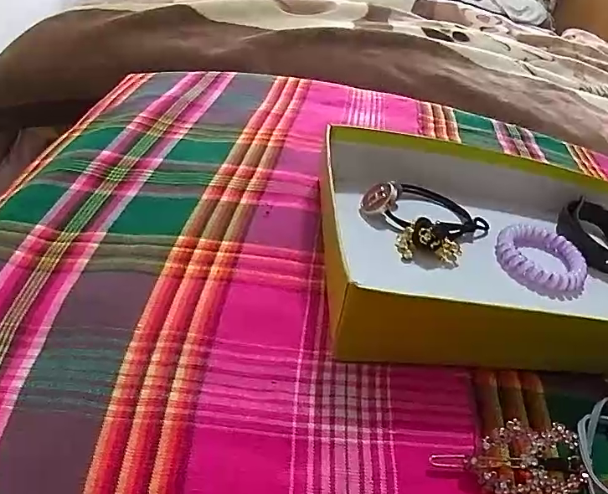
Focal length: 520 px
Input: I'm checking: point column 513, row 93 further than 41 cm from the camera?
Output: Yes
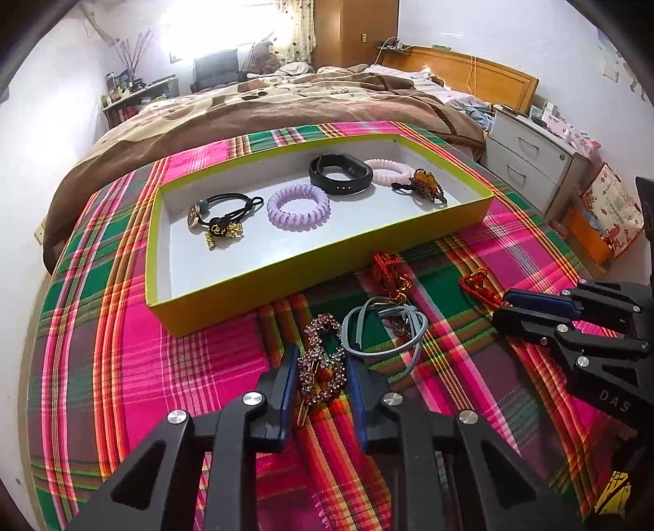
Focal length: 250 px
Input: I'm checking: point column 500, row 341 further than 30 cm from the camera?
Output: No
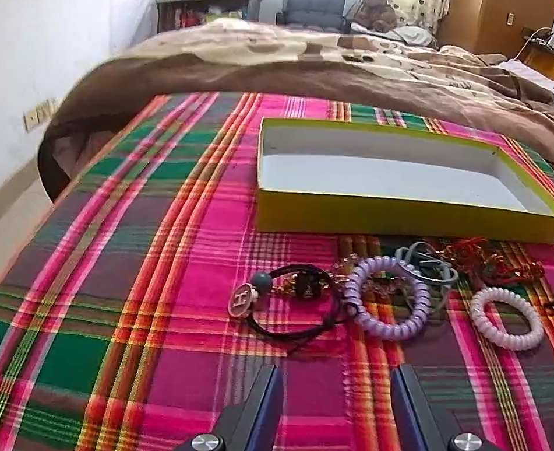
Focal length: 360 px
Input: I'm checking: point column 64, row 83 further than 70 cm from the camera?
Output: Yes
